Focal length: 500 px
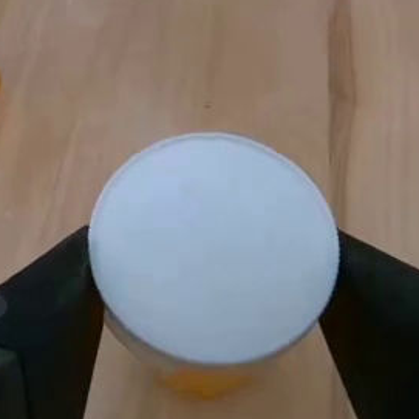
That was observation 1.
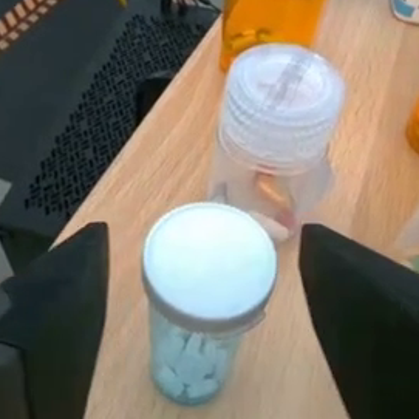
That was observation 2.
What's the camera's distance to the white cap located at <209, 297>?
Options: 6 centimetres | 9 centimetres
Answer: 9 centimetres
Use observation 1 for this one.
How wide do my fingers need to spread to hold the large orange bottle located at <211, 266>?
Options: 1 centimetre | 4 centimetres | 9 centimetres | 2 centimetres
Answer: 4 centimetres
